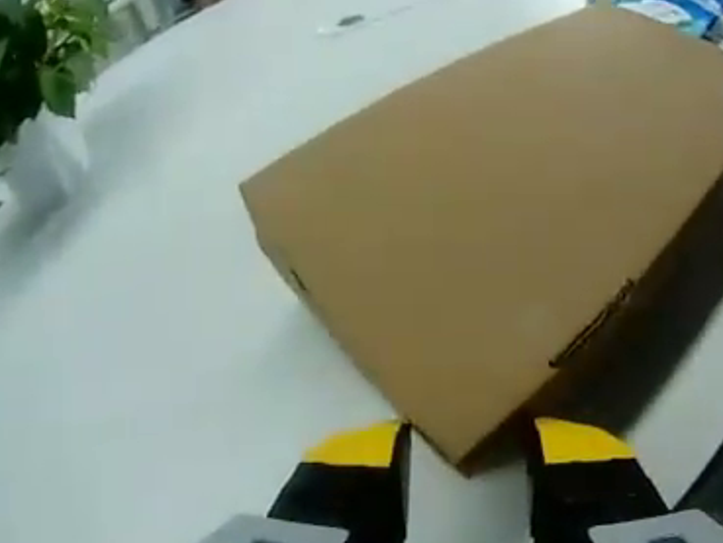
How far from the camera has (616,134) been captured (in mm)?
145

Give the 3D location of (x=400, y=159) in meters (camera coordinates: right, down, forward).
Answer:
(0.015, -0.045, 0.162)

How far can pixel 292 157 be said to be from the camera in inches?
7.21

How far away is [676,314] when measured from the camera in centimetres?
18.0

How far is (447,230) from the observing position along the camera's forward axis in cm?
13.8

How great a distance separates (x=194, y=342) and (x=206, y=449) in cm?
7.5

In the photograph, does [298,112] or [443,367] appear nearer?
[443,367]

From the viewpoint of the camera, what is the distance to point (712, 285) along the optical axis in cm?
18.0

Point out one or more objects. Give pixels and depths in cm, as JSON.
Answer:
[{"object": "closed brown cardboard shoe box", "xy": [502, 197], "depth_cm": 14.0}, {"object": "round white table", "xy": [122, 342], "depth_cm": 28.7}]

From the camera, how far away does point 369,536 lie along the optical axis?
0.067 m

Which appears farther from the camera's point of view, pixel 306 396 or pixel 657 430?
pixel 306 396

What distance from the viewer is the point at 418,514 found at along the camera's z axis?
0.171 metres

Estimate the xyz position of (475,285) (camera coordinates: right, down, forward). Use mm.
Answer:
(35, 4, 127)

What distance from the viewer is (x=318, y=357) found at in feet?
0.768

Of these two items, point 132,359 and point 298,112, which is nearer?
point 132,359

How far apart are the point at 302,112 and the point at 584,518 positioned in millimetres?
399

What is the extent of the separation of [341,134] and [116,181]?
39.2 centimetres

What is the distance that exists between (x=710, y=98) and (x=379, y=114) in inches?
6.98
